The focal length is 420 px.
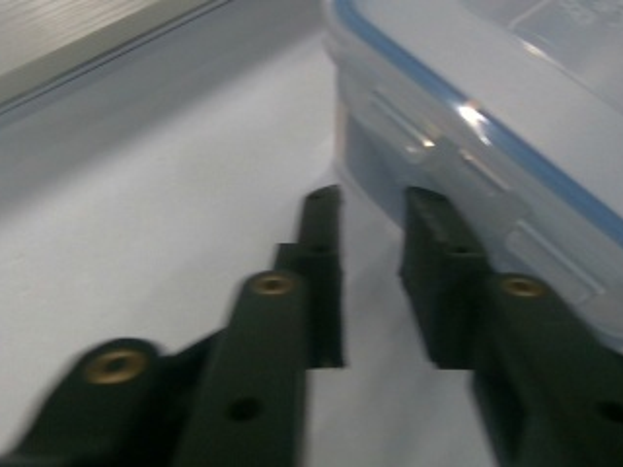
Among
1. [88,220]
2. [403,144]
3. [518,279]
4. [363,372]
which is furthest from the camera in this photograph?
[88,220]

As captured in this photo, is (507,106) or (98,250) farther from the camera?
(507,106)

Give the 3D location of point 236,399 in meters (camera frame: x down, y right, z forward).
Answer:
(0.021, -0.009, 0.054)

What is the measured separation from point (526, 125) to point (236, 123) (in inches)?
4.66

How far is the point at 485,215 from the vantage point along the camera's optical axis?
0.09m

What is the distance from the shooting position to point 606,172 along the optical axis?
15.8cm

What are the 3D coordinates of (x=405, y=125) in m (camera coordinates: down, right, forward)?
(-0.024, 0.021, 0.094)

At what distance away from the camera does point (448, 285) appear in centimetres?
7.9

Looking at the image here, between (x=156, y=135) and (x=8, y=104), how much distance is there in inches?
2.20

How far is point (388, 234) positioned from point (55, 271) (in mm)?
109

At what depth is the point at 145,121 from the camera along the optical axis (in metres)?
0.17

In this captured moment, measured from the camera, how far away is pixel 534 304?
0.07 m

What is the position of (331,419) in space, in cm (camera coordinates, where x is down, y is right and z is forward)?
(5.4, 0.6, 12.2)

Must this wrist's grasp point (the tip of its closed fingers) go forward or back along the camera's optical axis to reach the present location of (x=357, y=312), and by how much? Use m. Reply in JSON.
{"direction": "forward", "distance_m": 0.025}

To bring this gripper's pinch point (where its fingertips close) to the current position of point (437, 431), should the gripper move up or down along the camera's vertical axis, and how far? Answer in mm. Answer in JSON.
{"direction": "down", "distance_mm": 55}

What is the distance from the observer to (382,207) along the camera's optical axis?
146 mm

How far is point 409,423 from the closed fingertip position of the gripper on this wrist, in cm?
5.5

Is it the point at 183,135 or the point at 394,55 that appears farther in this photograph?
the point at 183,135

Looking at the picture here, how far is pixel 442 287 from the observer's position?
0.261ft

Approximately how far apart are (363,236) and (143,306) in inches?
2.90

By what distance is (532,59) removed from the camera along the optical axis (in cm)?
18.4

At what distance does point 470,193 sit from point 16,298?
0.453 ft

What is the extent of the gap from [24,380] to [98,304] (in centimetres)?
2.7

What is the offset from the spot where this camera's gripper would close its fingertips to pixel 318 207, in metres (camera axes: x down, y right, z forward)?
(-0.008, -0.017, -0.006)

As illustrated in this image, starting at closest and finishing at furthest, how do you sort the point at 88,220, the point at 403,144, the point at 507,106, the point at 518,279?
the point at 518,279 → the point at 403,144 → the point at 88,220 → the point at 507,106

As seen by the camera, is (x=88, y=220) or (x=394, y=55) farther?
(x=88, y=220)

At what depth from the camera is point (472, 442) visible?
0.12 metres
